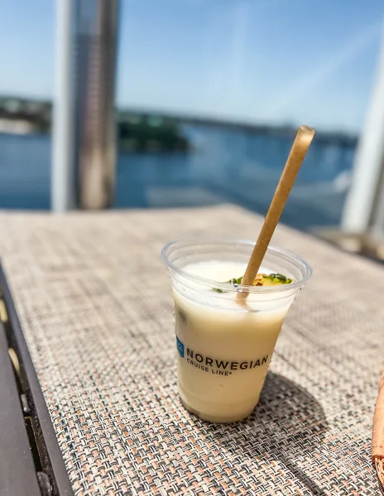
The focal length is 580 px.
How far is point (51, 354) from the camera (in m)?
0.41
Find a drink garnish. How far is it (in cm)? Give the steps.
Position in the image: (261, 280)
Endpoints: (212, 288), (290, 279)
Apparent size = sqrt((290 - 212)**2 + (288 - 279)**2) = 79 px
True size ~ 4.8 cm
Distance from the camera = focal length * true size / apparent size = 580 * 4.8 / 79 = 35.2 cm
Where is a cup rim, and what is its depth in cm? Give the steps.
Position in the image: (239, 288)
Endpoints: (161, 258), (310, 276)
Apparent size = sqrt((310 - 161)**2 + (276 - 258)**2) = 150 px
True size ~ 9.2 cm
Distance from the camera = focal length * true size / apparent size = 580 * 9.2 / 150 = 35.6 cm
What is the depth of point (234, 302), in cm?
33.0
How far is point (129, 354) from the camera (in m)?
0.43
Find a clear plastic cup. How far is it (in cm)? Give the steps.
Position in the image: (227, 326)
Endpoints: (215, 421), (237, 240)
Apparent size = sqrt((237 - 215)**2 + (421 - 240)**2) = 182 px
True size ~ 11.0 cm
Distance from the camera = focal length * true size / apparent size = 580 * 11.0 / 182 = 35.1 cm
